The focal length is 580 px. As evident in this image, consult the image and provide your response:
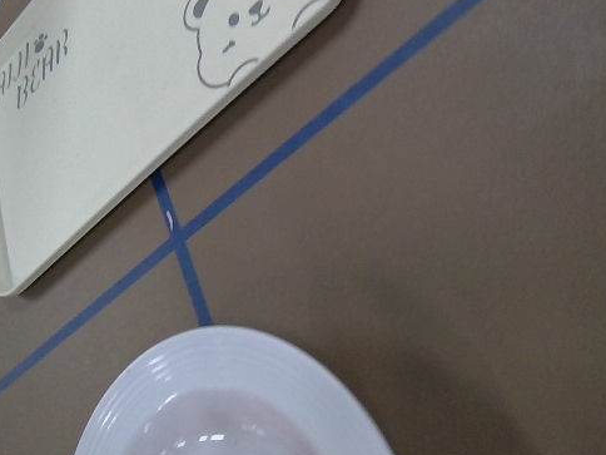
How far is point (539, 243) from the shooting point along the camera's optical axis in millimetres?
249

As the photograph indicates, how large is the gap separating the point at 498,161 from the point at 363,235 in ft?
0.239

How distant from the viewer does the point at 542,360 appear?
23.8 cm

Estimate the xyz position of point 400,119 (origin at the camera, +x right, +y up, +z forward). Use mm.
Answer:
(50, 55, 301)

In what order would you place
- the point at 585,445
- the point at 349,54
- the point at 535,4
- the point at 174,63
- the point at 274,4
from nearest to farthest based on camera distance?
the point at 585,445, the point at 535,4, the point at 349,54, the point at 274,4, the point at 174,63

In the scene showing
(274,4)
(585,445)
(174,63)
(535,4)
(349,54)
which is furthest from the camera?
(174,63)

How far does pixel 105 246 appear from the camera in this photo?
1.343ft

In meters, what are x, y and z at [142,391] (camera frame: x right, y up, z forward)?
(-0.088, -0.090, 0.310)

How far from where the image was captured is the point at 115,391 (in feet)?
1.048

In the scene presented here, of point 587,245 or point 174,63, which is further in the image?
point 174,63

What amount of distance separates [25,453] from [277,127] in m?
0.296

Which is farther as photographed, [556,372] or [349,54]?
[349,54]

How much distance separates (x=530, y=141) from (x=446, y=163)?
0.038m

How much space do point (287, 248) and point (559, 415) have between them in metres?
0.155

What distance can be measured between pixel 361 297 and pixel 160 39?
0.260 m

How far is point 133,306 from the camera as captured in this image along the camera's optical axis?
0.379m

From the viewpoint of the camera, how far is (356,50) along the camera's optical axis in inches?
12.88

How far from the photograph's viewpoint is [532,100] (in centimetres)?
26.7

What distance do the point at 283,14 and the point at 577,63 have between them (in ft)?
0.583

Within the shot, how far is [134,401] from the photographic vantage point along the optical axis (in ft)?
1.023

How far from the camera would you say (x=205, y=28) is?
1.319 feet

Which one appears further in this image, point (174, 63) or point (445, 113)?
point (174, 63)

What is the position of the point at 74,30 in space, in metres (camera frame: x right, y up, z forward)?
(-0.199, 0.171, 0.501)
